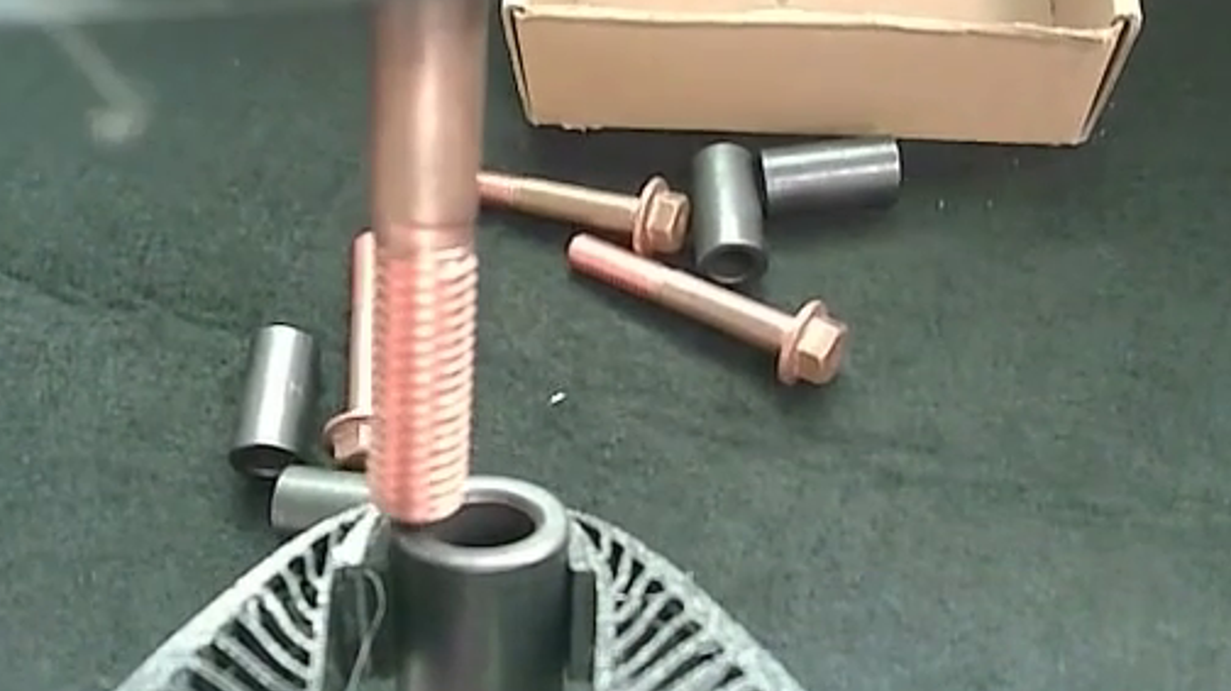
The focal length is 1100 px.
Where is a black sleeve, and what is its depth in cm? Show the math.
Location: (479, 672)
Edges: (390, 654), (568, 662)
Size in the image = sqrt((568 - 390)^2 + (662 - 654)^2) = 178 px
Physical size ≈ 2.0 cm
Distance from the camera = focal length * physical size / size in the image = 1100 * 2.0 / 178 = 12.4 cm
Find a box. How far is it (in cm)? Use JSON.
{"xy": [826, 35], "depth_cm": 27.6}
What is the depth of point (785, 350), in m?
0.256
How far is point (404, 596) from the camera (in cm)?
12.0
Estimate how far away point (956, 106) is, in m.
0.288
